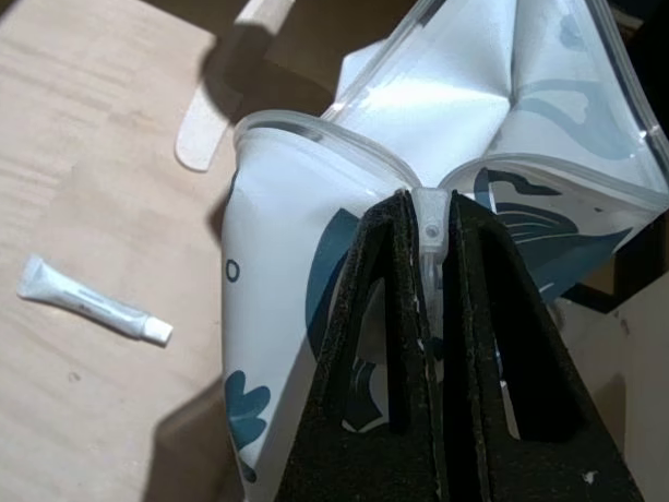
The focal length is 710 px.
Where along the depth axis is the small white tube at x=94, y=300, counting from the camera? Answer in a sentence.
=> The small white tube at x=94, y=300 sits about 333 millimetres away.
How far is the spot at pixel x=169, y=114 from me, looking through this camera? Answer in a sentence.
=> It's about 408 millimetres away.
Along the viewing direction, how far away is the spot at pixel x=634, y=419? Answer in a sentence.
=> The spot at pixel x=634, y=419 sits about 296 millimetres away.
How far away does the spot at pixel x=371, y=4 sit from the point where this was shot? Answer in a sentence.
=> It's about 1688 millimetres away.
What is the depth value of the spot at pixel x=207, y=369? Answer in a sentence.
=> It's 346 millimetres away.
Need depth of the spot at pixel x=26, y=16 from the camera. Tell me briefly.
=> About 409 millimetres from the camera.
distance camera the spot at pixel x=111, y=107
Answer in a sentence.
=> The camera is 398 millimetres from the spot at pixel x=111, y=107.
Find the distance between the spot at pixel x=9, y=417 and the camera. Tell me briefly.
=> Somewhere near 306 millimetres.
